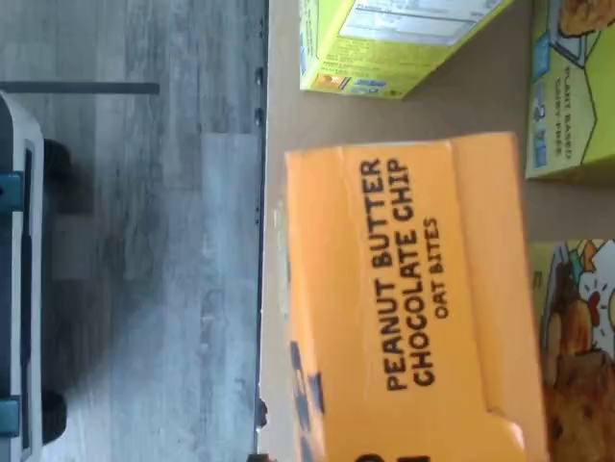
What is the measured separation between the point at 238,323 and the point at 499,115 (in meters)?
0.756

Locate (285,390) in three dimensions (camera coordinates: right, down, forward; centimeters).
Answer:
(-1.4, 6.8, 26.5)

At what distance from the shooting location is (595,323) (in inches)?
8.54

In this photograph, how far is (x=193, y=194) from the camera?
97.8 centimetres

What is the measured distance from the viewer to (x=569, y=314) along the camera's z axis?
0.232m

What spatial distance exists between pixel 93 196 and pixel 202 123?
21.6 centimetres

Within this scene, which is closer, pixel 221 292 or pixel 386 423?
pixel 386 423

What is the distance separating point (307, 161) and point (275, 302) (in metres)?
0.154

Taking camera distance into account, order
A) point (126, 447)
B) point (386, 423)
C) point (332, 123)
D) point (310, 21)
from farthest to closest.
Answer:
1. point (126, 447)
2. point (332, 123)
3. point (310, 21)
4. point (386, 423)

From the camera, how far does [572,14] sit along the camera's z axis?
0.800 ft

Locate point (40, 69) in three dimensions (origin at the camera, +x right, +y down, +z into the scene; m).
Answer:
(-0.454, -0.283, 0.965)

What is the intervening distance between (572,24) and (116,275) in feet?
2.791

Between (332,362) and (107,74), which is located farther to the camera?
(107,74)

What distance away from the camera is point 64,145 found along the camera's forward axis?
3.143ft

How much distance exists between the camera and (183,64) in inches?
38.77

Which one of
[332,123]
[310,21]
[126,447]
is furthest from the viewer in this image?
[126,447]

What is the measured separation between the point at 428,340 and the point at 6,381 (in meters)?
0.635

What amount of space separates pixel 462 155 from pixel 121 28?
3.243ft

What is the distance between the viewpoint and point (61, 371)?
945mm

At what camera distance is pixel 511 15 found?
11.13 inches

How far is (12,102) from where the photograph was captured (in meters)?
0.658

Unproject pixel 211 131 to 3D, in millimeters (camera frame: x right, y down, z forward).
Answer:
(-176, -187, 986)

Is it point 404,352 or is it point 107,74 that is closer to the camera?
point 404,352
